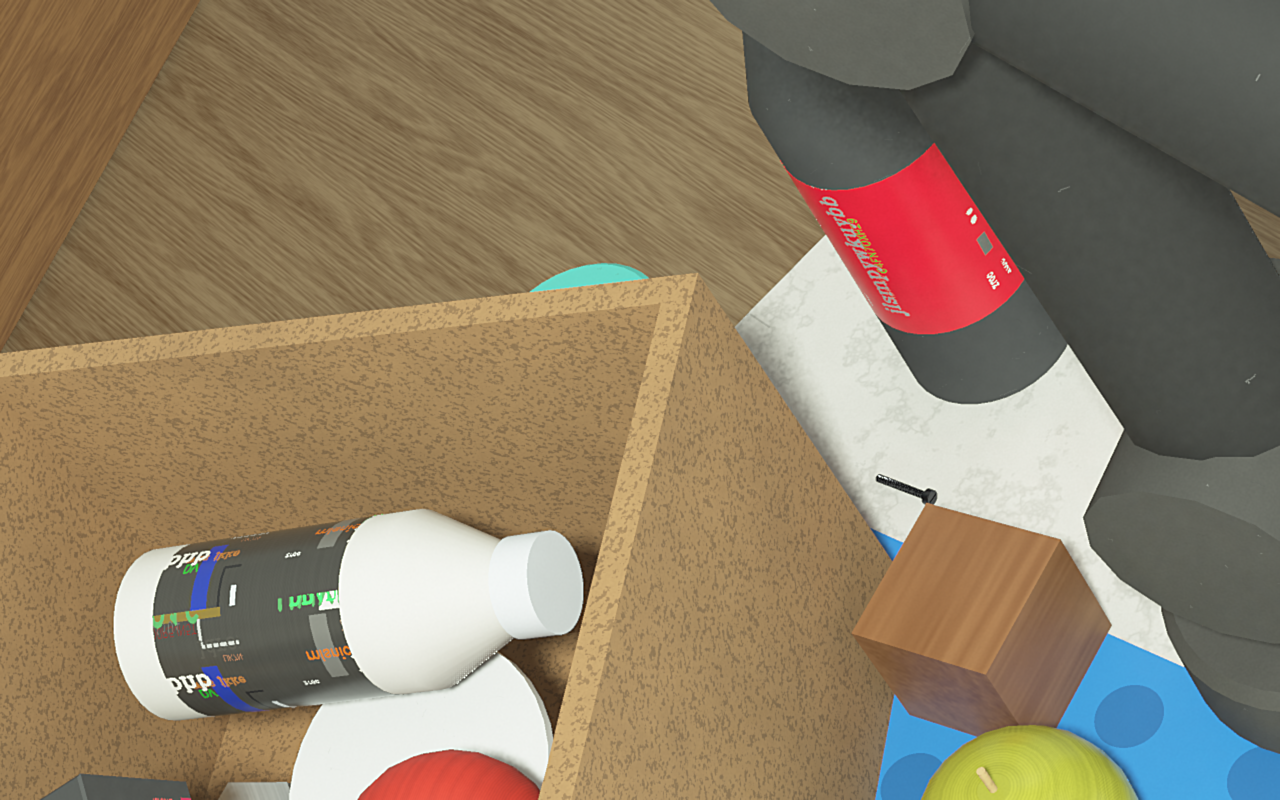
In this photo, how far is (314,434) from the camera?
0.998 metres

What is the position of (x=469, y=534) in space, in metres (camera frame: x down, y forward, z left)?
(0.039, 0.927, 0.049)

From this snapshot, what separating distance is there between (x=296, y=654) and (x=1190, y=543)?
262mm

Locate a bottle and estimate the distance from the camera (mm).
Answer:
(334, 612), 924 mm

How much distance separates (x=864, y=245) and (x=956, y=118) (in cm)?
24.8

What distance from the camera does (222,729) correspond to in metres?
1.110

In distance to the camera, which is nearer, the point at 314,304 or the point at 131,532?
the point at 131,532

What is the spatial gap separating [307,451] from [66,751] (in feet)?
0.422

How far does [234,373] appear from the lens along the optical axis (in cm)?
97.8

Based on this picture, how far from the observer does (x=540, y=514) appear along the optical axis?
101.0 centimetres

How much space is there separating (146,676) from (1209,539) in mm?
324

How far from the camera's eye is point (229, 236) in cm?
245.2

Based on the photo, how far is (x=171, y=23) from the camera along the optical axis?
8.586 ft

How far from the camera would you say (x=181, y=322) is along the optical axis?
2.416 metres

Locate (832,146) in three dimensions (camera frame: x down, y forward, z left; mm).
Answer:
(-76, 964, -58)

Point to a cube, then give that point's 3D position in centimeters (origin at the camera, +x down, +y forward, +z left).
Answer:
[982, 624], at (6.6, 94.1, -10.1)

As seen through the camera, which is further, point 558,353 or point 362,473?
point 362,473

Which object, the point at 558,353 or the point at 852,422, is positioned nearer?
the point at 558,353

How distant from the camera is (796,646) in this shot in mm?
940
